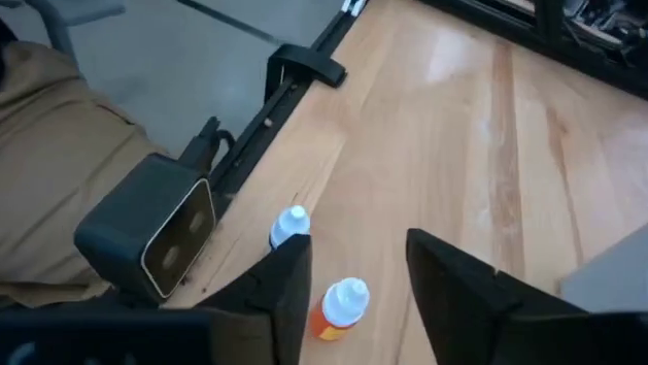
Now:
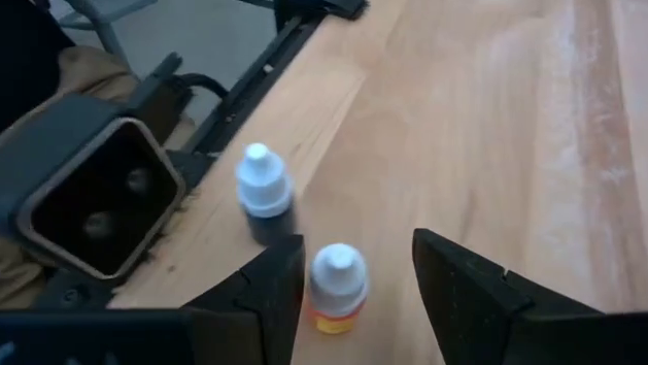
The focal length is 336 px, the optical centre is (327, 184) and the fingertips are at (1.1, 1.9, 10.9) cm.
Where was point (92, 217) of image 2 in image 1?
[169, 251]
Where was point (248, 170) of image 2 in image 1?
[286, 221]
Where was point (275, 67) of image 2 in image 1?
[274, 122]
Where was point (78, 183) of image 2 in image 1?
[169, 227]
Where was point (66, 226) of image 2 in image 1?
[157, 259]
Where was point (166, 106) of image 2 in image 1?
[207, 160]
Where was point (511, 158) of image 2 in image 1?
[448, 214]
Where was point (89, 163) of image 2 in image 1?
[177, 211]
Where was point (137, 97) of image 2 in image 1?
[192, 155]
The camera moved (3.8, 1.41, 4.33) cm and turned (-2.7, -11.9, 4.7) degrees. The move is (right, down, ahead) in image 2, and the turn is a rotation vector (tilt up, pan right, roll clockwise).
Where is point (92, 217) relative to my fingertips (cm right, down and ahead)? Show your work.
In image 1: (169, 251)
Lens distortion: small
With the camera's turn undone = (169, 251) rotated by (2.7, 11.9, -4.7) degrees = (253, 240)
Shift in x = 253 - 92 = 161 px
Pixels from centre = 253 - 327 = -74 px
Depth = (focal length * move right - pixels from centre * move ahead) / shift = (336 * 3.8 - (-74) * 4.33) / 161 = (1276.8 - (-320.42)) / 161 = 1597.22 / 161 = 9.9 cm
Right of the camera = (x - centre x) * depth / focal length = (92 - 327) * 9.9 / 336 = -6.9 cm
Down from the camera = (y - centre y) * depth / focal length = (217 - 184) * 9.9 / 336 = 1.0 cm
Offset = (right, down, depth) - fingertips = (-6.9, 1.0, 9.9) - (1.1, 1.9, 10.9) = (-8.0, -0.9, -1.0) cm
Between the fingers? no
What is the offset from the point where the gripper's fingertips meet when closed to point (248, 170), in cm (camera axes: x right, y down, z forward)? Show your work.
In image 1: (286, 221)
Lens distortion: small
With the camera's turn undone = (286, 221) rotated by (2.7, 11.9, -4.7) degrees = (359, 205)
Shift in x = 359 - 248 = 111 px
Pixels from centre = 359 - 327 = 32 px
Depth = (focal length * move right - pixels from centre * move ahead) / shift = (336 * 3.8 - 32 * 4.33) / 111 = (1276.8 - 138.56) / 111 = 1138.24 / 111 = 10.3 cm
Right of the camera = (x - centre x) * depth / focal length = (248 - 327) * 10.3 / 336 = -2.4 cm
Down from the camera = (y - centre y) * depth / focal length = (170 - 184) * 10.3 / 336 = -0.4 cm
Offset = (right, down, depth) - fingertips = (-2.4, -0.4, 10.3) - (1.1, 1.9, 10.9) = (-3.5, -2.3, -0.6) cm
Between the fingers? no
